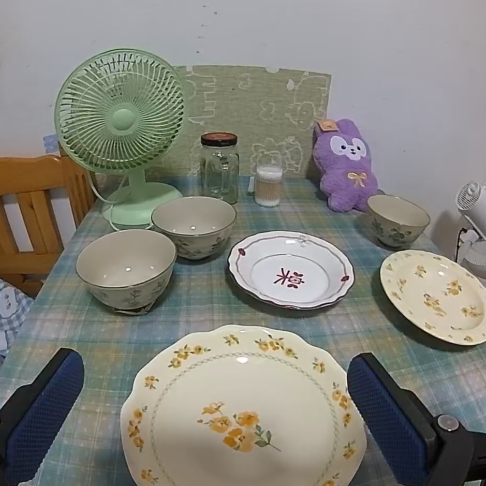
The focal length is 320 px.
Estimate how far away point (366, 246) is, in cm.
52.6
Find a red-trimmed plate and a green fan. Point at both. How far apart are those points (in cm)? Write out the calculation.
Red-trimmed plate: at (293, 270), depth ≈ 46.0 cm
Green fan: at (120, 109), depth ≈ 42.2 cm
Offset in the image plane ≈ 35.0 cm
Depth offset = 46.0 - 42.2 = 3.8 cm
Distance = √(offset in the image plane² + depth offset²) = √(35.0² + 3.8²) = 35.2 cm
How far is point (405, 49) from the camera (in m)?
0.545
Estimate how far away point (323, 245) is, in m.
0.472
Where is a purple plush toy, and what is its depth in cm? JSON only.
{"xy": [341, 156], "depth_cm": 61.1}
